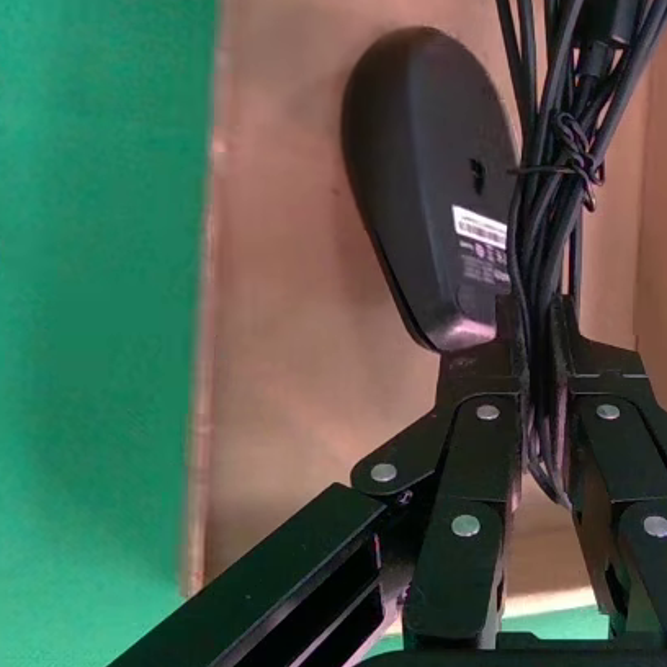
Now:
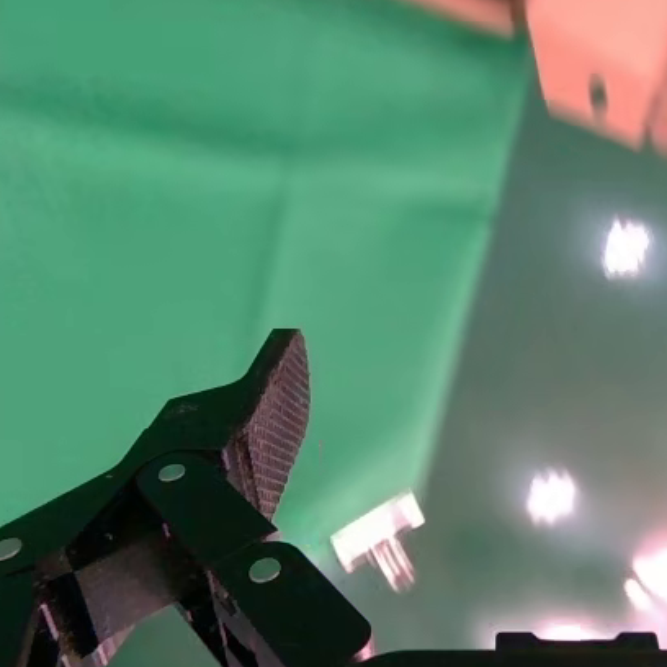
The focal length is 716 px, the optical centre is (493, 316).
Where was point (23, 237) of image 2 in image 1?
out of view
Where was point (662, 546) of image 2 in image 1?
out of view
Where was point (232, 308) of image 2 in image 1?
out of view
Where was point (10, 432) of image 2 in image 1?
out of view
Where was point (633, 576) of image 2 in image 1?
out of view
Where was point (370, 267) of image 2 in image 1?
out of view
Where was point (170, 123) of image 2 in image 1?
out of view
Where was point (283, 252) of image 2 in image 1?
out of view
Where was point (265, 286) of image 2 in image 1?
out of view
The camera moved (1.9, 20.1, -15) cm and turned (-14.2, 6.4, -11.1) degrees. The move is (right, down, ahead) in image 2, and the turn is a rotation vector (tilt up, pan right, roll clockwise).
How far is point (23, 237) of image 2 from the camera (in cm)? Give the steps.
In image 1: out of view, so can't triangulate
Depth ≈ 35.2 cm
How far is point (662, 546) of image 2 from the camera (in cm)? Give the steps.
In image 1: out of view, so can't triangulate
Depth ≈ 79.7 cm
